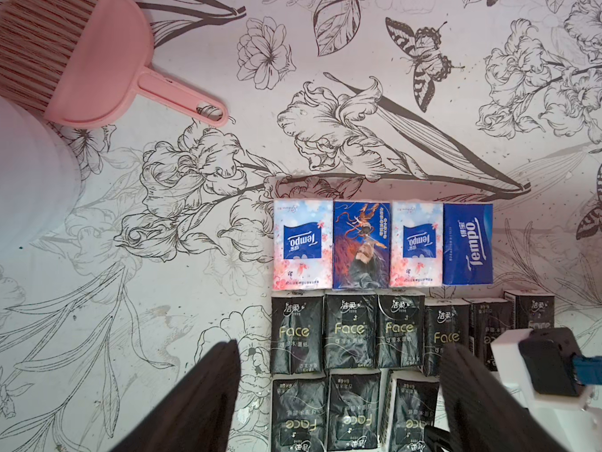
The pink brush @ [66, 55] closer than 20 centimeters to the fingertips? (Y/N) N
